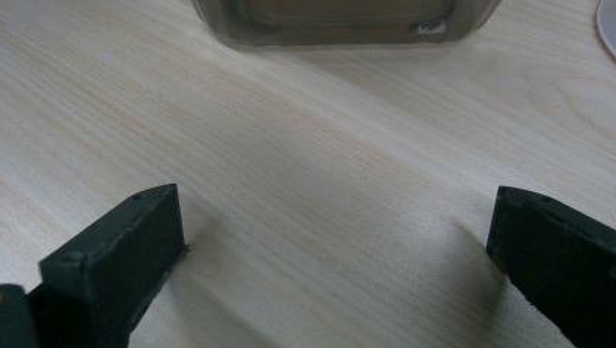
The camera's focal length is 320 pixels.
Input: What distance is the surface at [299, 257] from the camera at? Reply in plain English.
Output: The range from the camera to the surface at [299, 257] is 97 mm.
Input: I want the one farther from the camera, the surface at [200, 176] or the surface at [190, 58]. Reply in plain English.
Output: In terms of distance to the camera, between the surface at [200, 176] and the surface at [190, 58] the larger belongs to the surface at [190, 58].
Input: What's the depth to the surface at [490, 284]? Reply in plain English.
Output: The depth of the surface at [490, 284] is 93 mm.
